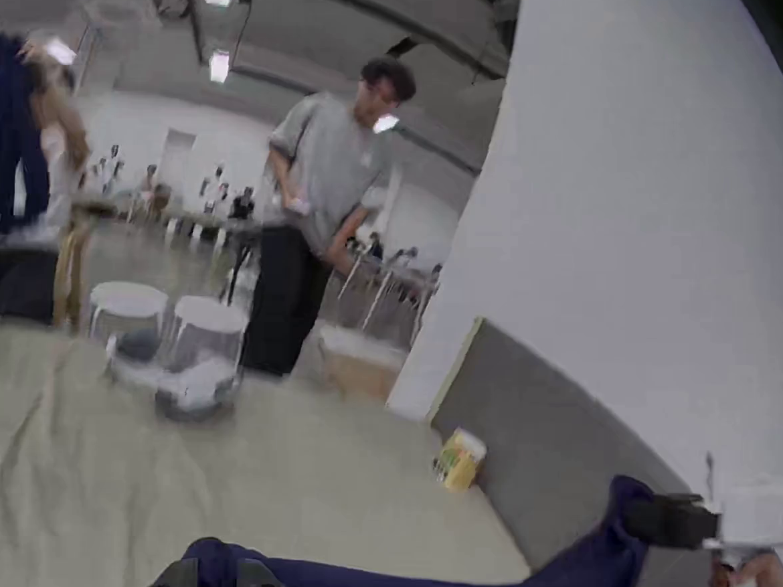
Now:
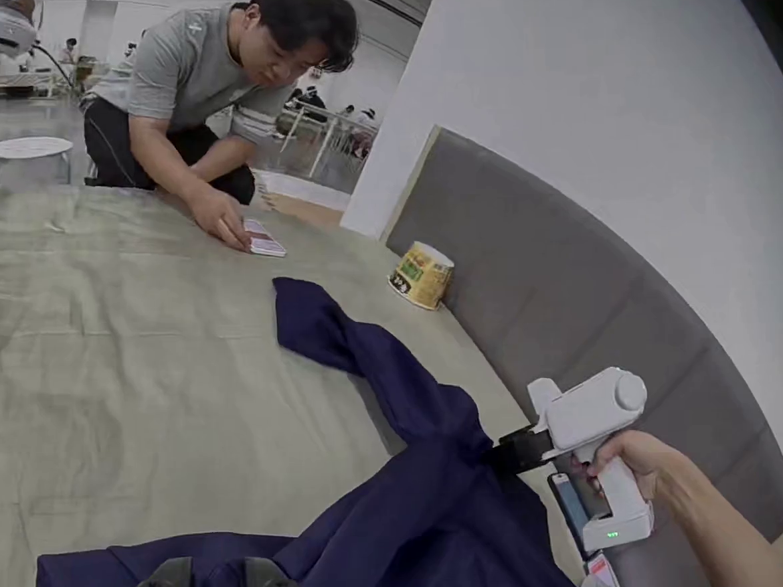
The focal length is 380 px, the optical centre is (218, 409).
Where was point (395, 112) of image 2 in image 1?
[446, 293]
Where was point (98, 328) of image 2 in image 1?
[215, 515]
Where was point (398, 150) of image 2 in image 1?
[446, 331]
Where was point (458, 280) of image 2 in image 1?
[489, 465]
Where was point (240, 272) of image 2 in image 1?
[316, 467]
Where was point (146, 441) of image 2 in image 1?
out of view
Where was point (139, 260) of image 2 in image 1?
[239, 451]
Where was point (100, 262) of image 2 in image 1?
[210, 451]
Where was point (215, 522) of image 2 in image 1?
out of view
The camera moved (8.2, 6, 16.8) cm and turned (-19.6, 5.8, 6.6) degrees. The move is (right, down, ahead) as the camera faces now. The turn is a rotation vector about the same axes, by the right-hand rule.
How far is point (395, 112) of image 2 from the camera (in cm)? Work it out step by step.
Same point in image 1: (446, 293)
Lens distortion: too large to triangulate
Depth by eye ≈ 97.2 cm
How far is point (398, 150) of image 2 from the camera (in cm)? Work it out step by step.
Same point in image 1: (446, 331)
Lens distortion: too large to triangulate
Depth by eye ≈ 99.3 cm
